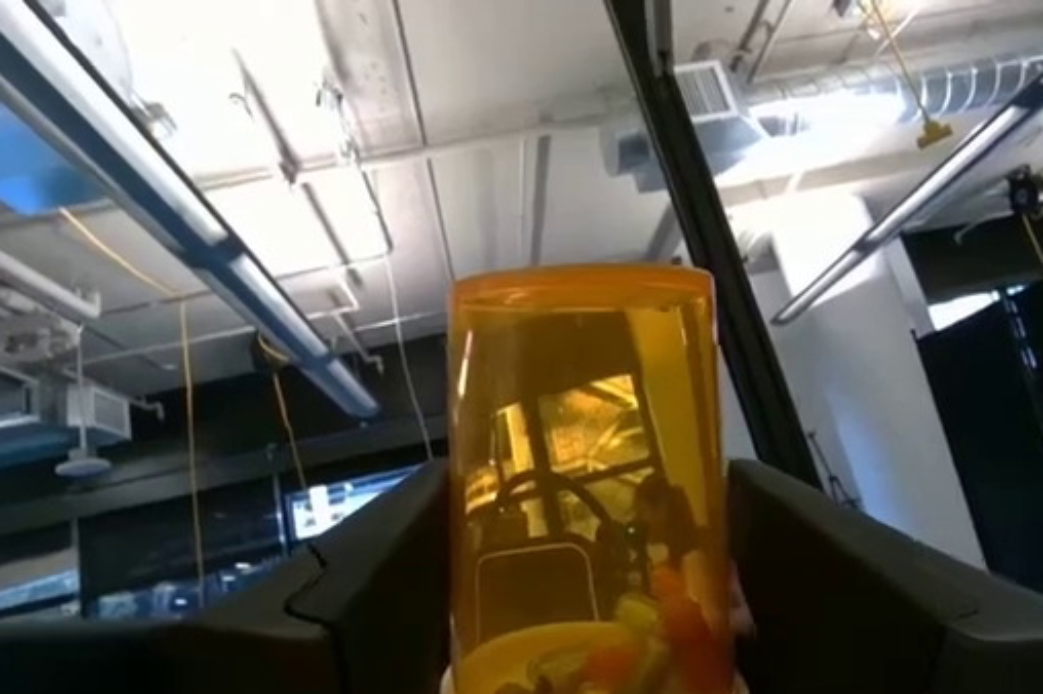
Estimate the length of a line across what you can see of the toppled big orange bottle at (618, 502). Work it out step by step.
Physical size ≈ 3.8 cm
Endpoints: (452, 502), (723, 502)
Size in pixels = 723 − 452 = 271 px
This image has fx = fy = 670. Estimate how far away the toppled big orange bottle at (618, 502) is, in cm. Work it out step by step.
Depth = focal length × physical size / size in pixels = 670 × 3.8 / 271 = 9.4 cm
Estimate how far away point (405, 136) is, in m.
2.99
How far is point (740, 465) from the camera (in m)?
0.10
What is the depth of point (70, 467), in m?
4.26
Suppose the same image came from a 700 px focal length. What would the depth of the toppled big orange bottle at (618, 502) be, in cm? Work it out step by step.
Depth = focal length × physical size / size in pixels = 700 × 3.8 / 271 = 9.8 cm
